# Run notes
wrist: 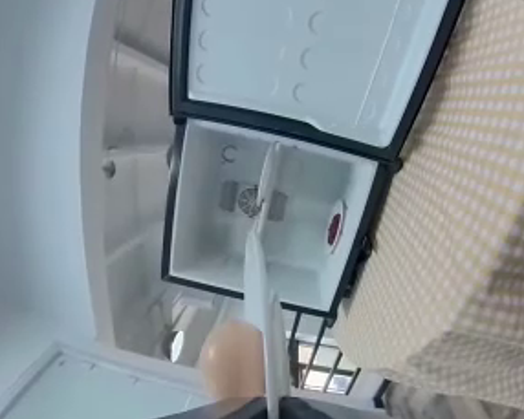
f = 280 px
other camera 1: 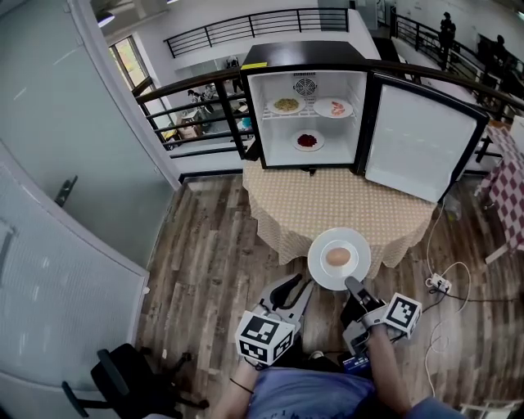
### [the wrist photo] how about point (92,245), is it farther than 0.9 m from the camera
Yes

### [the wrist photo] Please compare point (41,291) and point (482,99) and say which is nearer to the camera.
Point (482,99)

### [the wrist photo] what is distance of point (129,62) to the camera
Around 3.62 m

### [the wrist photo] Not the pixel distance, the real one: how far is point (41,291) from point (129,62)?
Around 3.20 m

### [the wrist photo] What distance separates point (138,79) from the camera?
Around 3.90 m

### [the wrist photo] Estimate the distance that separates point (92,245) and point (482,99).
Around 2.00 m

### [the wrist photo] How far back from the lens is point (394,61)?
Around 0.42 m

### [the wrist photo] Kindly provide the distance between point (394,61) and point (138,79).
Around 4.37 m

